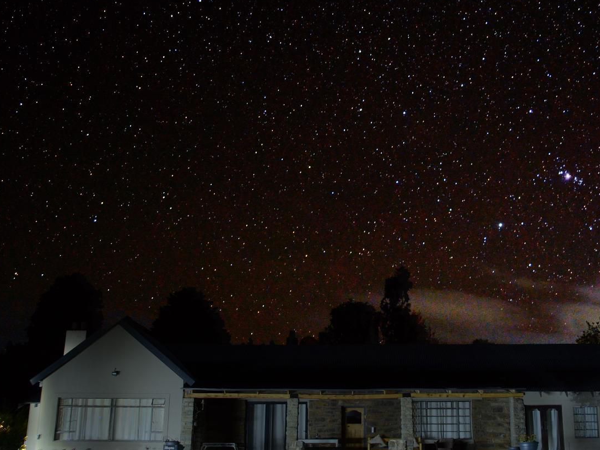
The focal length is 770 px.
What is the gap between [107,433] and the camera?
25.2m

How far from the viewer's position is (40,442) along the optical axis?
83.8ft

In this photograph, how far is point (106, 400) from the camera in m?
25.5

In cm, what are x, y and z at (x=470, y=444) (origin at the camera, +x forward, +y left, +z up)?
(2494, -553, -714)

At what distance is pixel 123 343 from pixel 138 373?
3.76ft

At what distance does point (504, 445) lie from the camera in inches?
968

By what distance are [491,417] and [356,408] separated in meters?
4.45

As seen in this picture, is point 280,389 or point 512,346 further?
point 512,346

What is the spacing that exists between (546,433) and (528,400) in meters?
1.23

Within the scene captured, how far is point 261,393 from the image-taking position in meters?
24.6

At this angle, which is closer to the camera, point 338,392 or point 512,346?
point 338,392

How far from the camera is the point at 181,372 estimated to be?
24.9 meters

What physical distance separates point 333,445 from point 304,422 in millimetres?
3455

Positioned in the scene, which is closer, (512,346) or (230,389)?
(230,389)

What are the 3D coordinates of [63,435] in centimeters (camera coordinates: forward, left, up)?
(2545, 762, -682)

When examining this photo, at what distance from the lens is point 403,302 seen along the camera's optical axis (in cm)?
6055

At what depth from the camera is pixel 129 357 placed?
25.7 m

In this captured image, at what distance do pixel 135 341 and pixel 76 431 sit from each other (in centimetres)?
338

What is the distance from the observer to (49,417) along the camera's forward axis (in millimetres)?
25628

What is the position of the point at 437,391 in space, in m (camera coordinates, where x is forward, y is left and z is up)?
(23.40, -4.19, -5.08)

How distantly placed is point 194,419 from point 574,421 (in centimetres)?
1235
